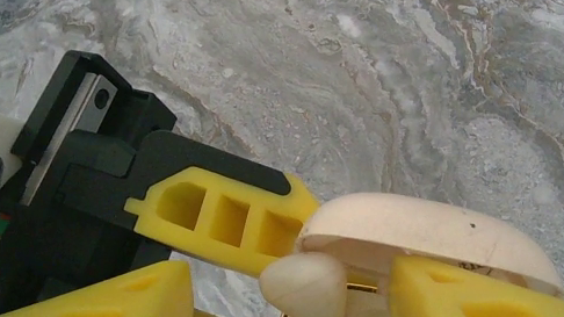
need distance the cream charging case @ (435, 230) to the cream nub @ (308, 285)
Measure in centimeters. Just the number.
2.7

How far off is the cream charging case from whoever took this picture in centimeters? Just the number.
8.6

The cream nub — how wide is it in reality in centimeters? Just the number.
1.7

